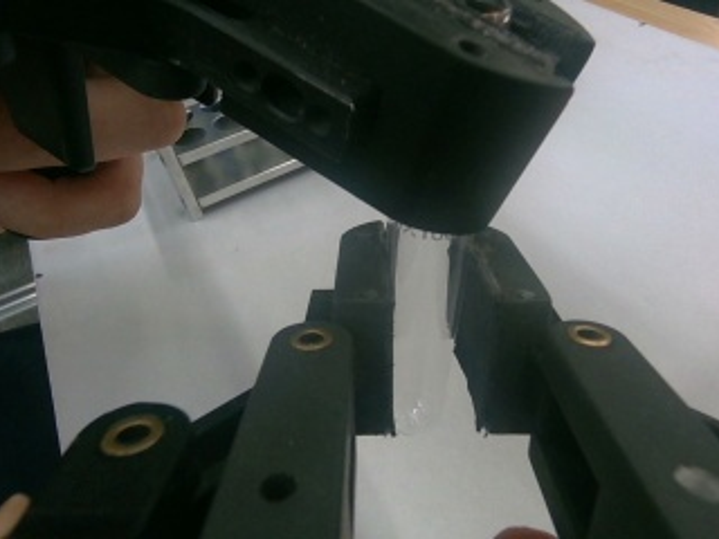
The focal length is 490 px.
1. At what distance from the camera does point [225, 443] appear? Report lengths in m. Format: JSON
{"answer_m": 0.070}
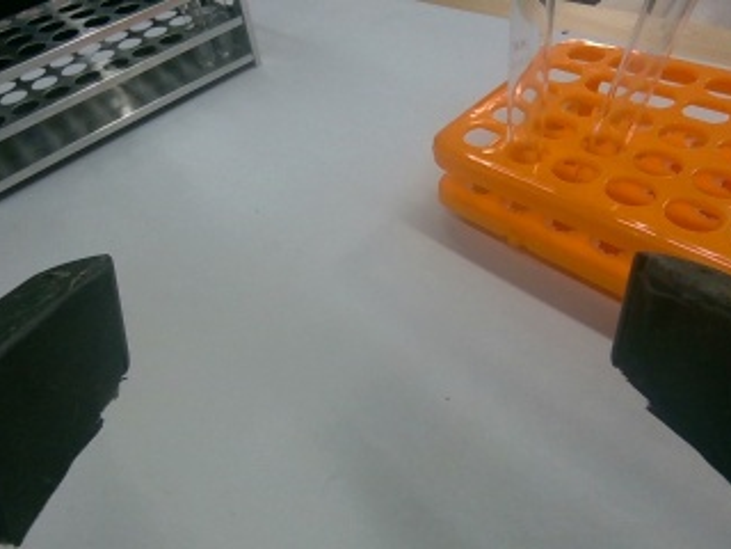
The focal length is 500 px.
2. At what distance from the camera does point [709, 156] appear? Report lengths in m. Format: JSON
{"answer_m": 0.206}
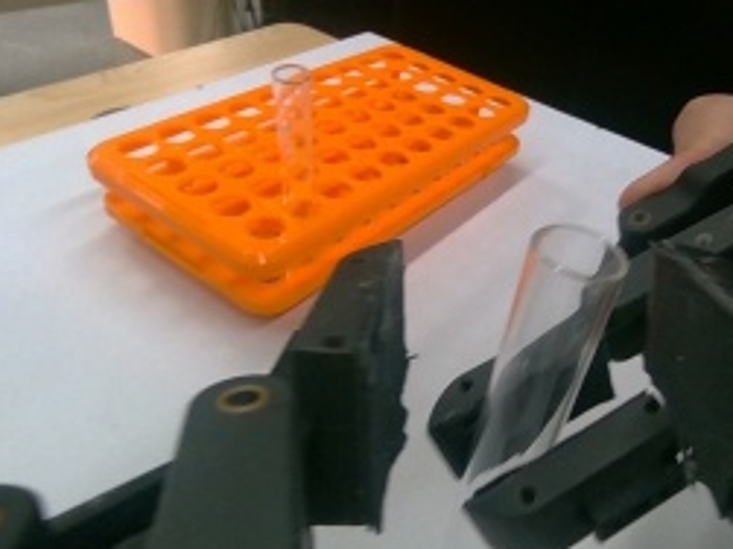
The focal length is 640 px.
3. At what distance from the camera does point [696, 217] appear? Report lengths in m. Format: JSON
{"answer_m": 0.134}
